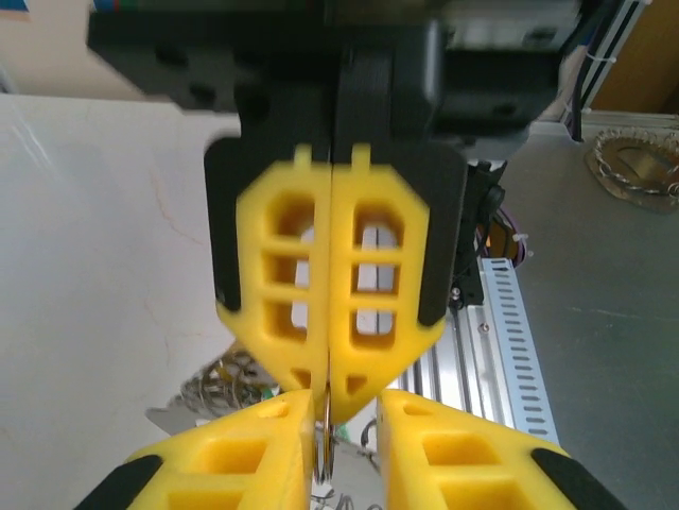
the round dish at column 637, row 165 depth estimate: 65 cm
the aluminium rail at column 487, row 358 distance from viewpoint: 45 cm
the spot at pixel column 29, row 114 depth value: 70 cm
